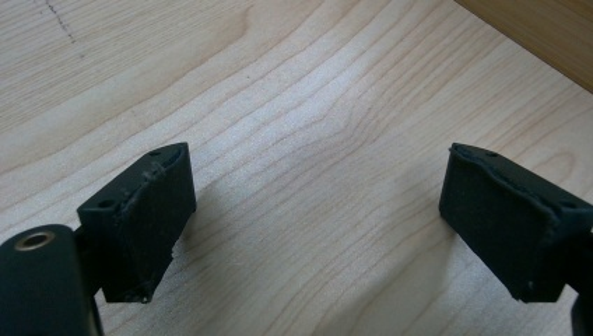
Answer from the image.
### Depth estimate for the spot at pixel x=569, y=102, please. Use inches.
4.6 inches

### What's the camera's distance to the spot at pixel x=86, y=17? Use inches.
5.2 inches

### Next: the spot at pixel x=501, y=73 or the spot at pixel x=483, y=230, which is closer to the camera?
the spot at pixel x=483, y=230

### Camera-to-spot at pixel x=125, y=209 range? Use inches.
2.4 inches

